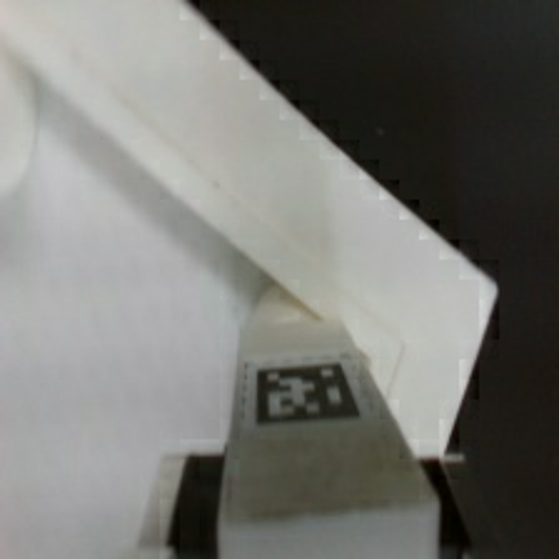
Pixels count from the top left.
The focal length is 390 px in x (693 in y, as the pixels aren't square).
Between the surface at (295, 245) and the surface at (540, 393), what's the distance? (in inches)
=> 4.1 inches.
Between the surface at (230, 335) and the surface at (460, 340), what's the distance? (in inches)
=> 3.1 inches.
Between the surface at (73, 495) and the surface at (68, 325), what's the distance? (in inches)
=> 1.6 inches.
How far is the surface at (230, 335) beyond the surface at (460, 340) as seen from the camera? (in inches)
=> 1.1 inches.
